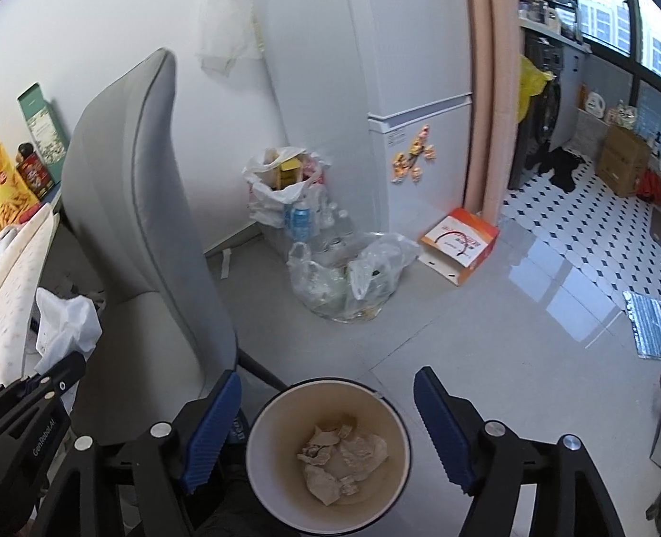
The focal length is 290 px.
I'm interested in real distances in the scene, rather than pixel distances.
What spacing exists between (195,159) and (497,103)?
42.10 inches

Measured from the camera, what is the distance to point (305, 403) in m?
0.458

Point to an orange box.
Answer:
(462, 246)

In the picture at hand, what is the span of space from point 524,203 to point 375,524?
150.8 centimetres

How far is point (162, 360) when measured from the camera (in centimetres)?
45.9

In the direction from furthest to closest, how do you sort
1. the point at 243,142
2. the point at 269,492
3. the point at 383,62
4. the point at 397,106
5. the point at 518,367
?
the point at 243,142 → the point at 518,367 → the point at 397,106 → the point at 383,62 → the point at 269,492

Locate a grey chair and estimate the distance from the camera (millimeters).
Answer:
(144, 233), 266 millimeters

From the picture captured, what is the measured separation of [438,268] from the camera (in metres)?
1.014

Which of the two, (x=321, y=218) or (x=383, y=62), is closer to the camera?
(x=383, y=62)

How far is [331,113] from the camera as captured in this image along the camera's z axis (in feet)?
2.540

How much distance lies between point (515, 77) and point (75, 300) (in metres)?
1.090

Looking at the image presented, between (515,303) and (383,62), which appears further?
(515,303)

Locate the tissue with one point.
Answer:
(65, 320)

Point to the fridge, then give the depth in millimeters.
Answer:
(402, 110), 654 millimeters

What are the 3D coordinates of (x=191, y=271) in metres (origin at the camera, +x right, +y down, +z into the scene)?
(-0.177, 0.001, 0.345)

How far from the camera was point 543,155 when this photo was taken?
4.475 ft

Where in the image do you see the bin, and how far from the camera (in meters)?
(260, 449), 0.387 meters

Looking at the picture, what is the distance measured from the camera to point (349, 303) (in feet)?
2.943

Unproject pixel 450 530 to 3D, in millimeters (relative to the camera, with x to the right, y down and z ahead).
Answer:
(315, 656, 470)

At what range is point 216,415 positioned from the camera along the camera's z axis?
83 millimetres

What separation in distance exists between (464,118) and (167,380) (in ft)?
3.571

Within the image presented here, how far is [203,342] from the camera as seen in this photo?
39.0 cm
